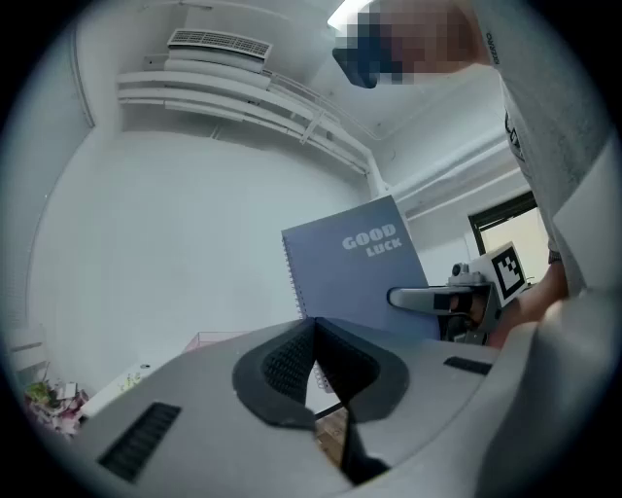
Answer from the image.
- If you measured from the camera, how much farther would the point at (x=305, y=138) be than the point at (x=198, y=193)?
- 360 mm
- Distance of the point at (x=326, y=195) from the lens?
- 1549 mm
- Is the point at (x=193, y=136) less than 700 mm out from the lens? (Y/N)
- N
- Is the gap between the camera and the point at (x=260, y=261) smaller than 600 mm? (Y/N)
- N
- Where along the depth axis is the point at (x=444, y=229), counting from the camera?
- 1092 mm
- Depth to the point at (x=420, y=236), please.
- 1277 mm
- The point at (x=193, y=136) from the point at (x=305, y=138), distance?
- 1038 mm
